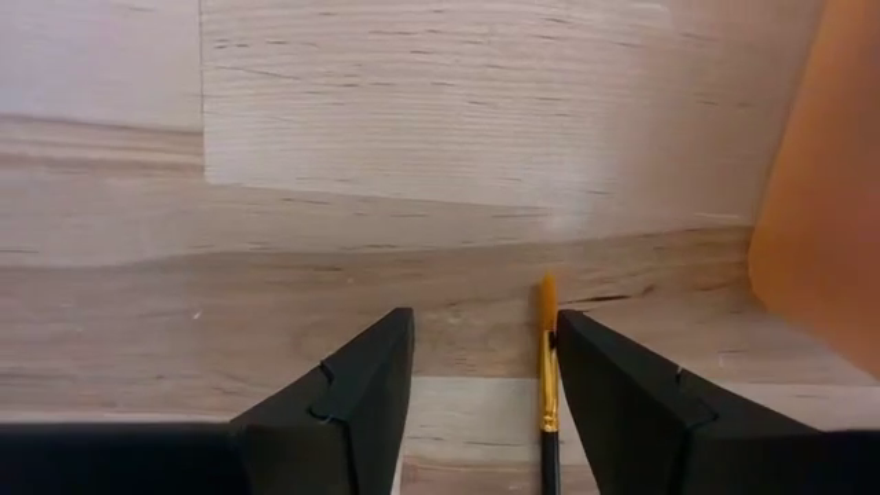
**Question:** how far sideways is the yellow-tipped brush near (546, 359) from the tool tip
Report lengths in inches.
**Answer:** right by 0.7

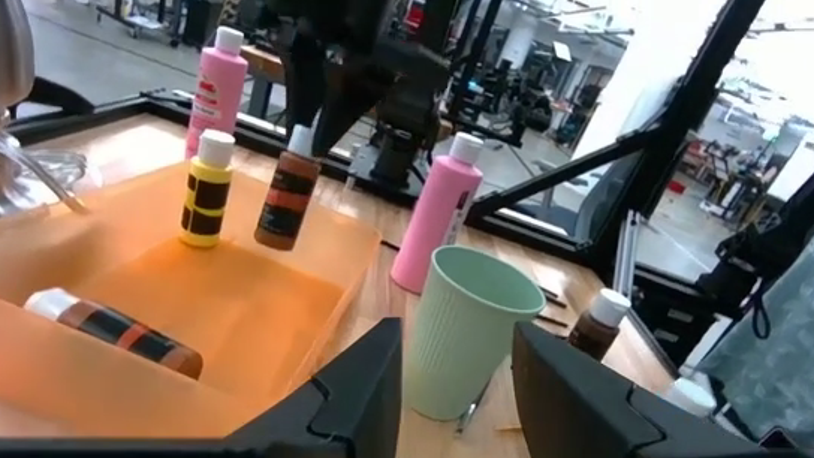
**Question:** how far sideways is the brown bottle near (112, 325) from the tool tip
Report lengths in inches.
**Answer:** left by 7.3

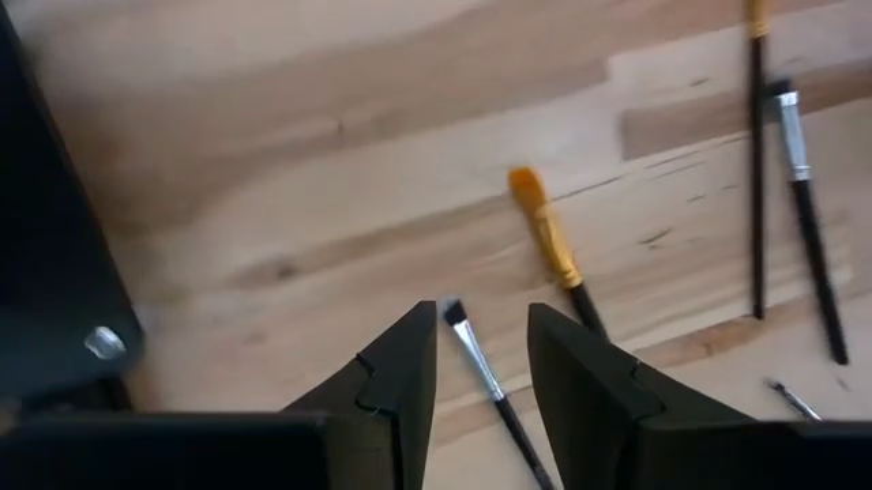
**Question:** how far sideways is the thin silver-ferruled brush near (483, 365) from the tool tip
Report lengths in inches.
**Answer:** right by 0.4

